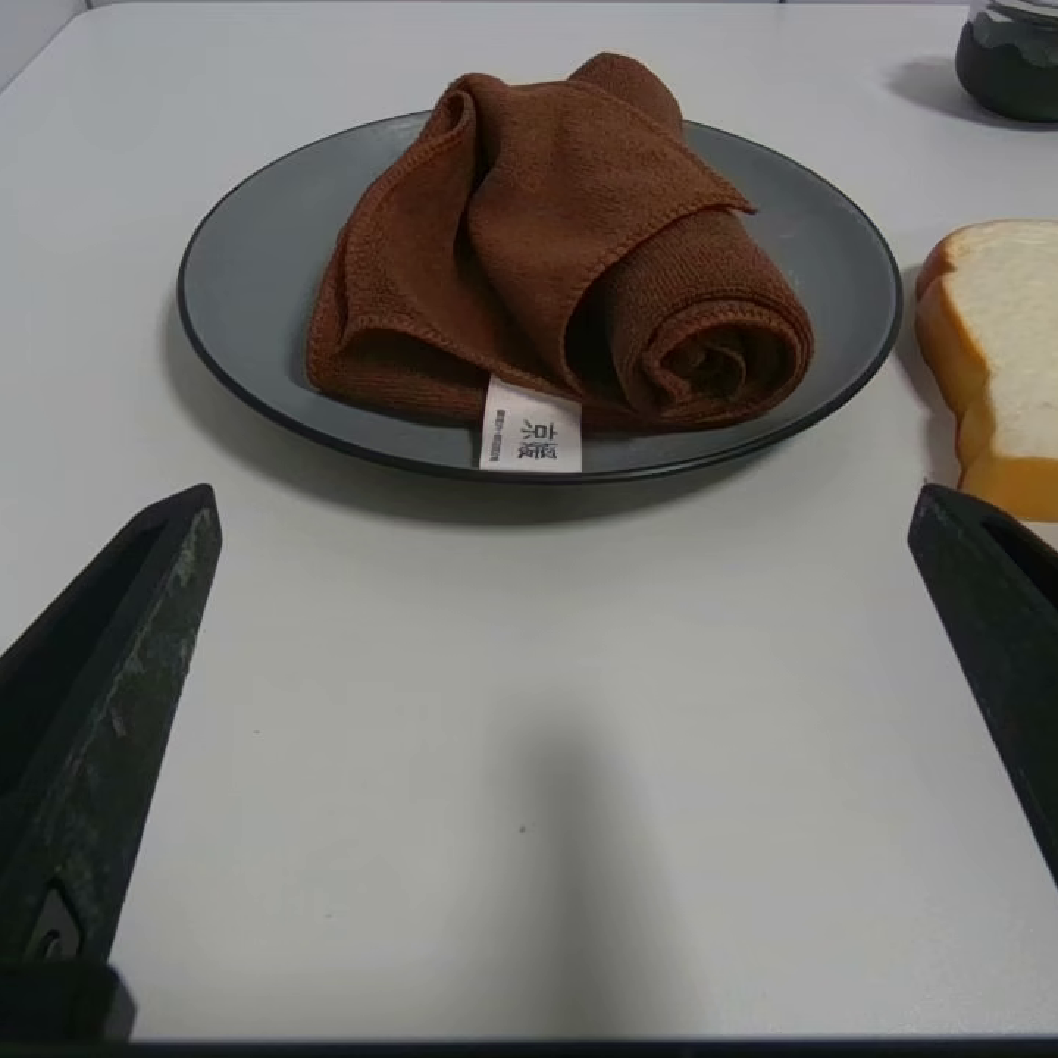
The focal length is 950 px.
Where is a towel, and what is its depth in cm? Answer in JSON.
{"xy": [563, 249], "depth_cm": 26.2}
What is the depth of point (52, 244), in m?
0.359
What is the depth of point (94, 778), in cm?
8.2
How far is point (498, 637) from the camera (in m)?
0.228
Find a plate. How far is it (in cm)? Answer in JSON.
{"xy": [254, 279], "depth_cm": 30.7}
